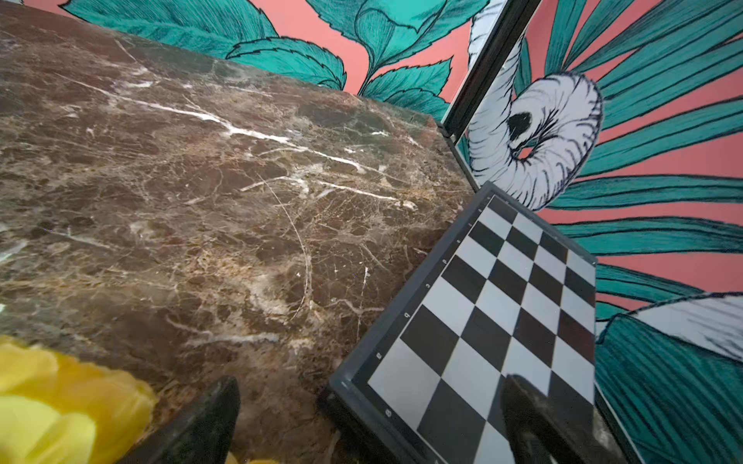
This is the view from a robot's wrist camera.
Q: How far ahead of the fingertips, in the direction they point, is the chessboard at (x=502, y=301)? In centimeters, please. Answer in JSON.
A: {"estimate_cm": 8.0}
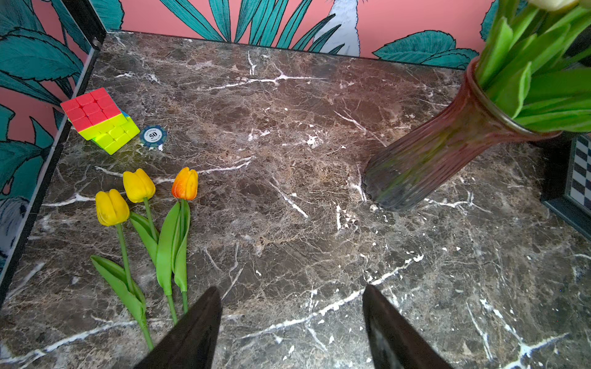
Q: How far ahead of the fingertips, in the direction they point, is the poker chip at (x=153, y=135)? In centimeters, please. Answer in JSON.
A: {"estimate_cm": 27.4}
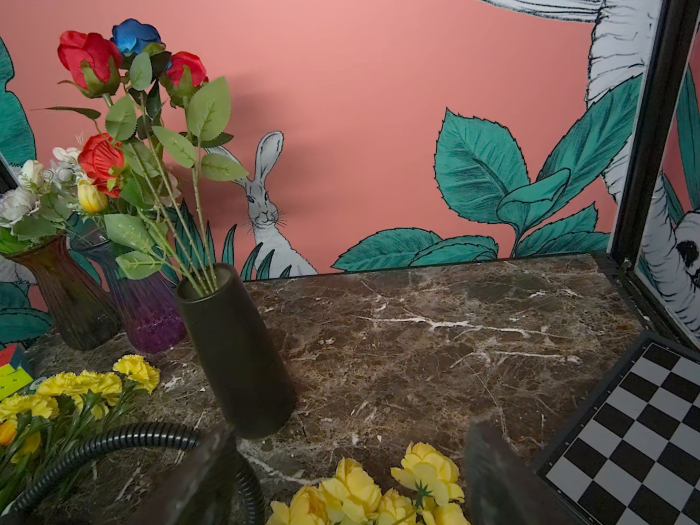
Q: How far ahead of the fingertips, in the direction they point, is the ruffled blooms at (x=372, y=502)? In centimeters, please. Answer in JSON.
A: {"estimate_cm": 13.1}
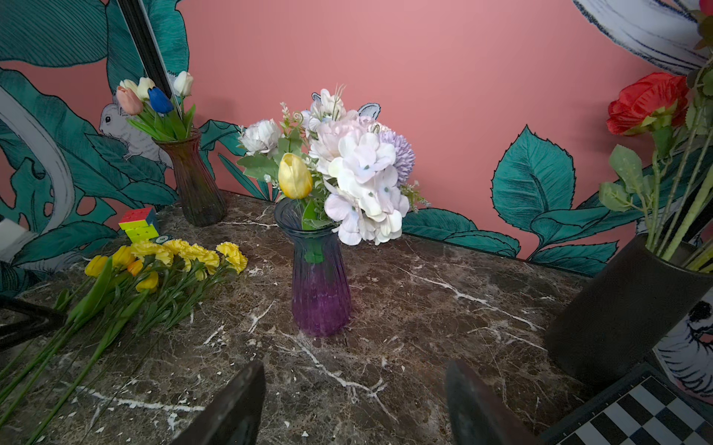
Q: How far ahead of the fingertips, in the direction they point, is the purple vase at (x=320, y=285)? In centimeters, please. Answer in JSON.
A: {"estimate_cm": 23.0}
